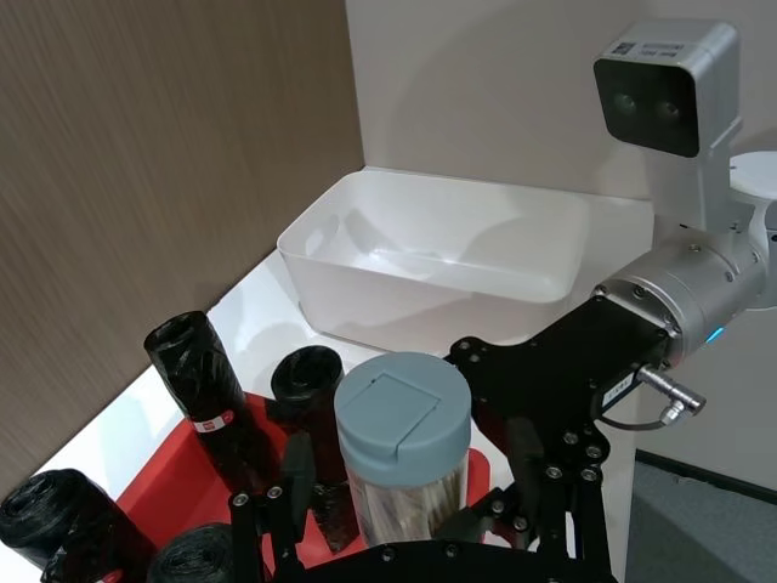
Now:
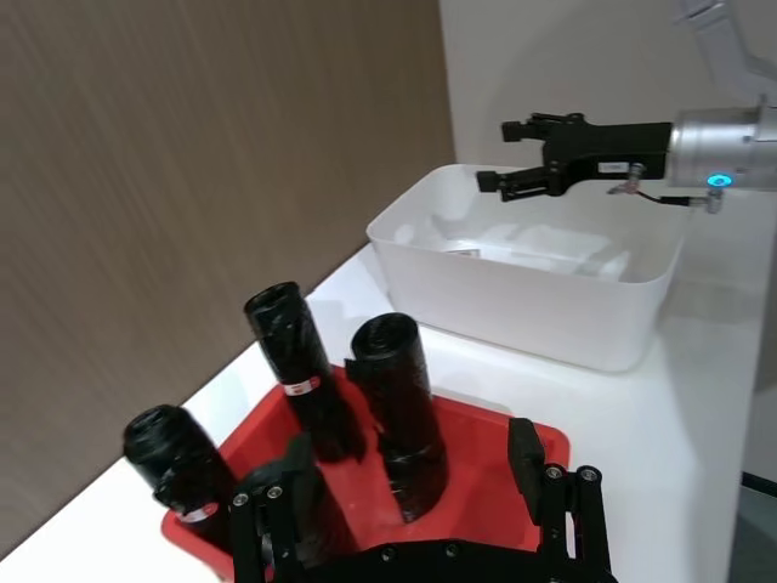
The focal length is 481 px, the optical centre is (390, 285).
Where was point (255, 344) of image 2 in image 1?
[155, 365]
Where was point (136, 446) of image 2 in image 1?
[17, 526]
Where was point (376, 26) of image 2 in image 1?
[281, 20]
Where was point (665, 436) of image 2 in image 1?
hidden
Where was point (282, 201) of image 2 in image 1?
[181, 208]
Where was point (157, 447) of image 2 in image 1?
[44, 524]
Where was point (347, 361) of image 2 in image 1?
[267, 401]
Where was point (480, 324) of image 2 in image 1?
[396, 338]
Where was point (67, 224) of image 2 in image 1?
out of view
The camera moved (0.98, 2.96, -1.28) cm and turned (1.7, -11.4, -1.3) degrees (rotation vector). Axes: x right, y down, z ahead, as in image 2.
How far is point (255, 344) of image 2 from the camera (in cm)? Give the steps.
Match in image 1: (155, 365)
Lens distortion: small
Without the rotation = (155, 365) rotated by (-1.7, 11.4, 1.3) degrees = (262, 370)
Parallax in y = 370 - 344 = 26 px
Pixels from centre = 370 - 285 = 85 px
Depth = (focal length * move down - pixels from centre * move ahead) / parallax = (481 * 2.96 - 85 * (-1.28)) / 26 = (1423.76 - (-108.8)) / 26 = 1532.56 / 26 = 58.9 cm
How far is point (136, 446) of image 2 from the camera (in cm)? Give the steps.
Match in image 1: (17, 526)
Lens distortion: small
Without the rotation = (17, 526) rotated by (-1.7, 11.4, 1.3) degrees = (143, 507)
Parallax in y = 507 - 446 = 61 px
Pixels from centre = 507 - 285 = 222 px
Depth = (focal length * move down - pixels from centre * move ahead) / parallax = (481 * 2.96 - 222 * (-1.28)) / 61 = (1423.76 - (-284.16)) / 61 = 1707.92 / 61 = 28.0 cm
